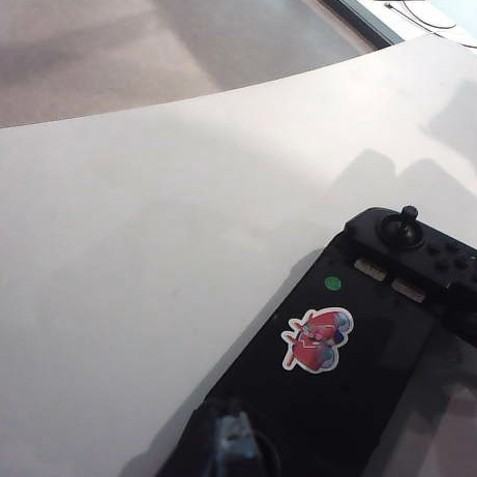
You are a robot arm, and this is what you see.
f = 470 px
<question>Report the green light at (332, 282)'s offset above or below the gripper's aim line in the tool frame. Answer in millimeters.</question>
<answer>86mm down</answer>
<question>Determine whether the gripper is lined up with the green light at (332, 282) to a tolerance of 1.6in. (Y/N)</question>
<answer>N</answer>
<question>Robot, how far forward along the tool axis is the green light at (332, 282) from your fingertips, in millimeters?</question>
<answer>168mm</answer>
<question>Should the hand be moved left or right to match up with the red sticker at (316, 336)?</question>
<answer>Right</answer>
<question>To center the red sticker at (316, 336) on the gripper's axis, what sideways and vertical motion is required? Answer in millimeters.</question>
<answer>35mm right, then 98mm down</answer>
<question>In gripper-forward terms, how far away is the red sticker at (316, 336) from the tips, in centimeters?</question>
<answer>13.4cm</answer>
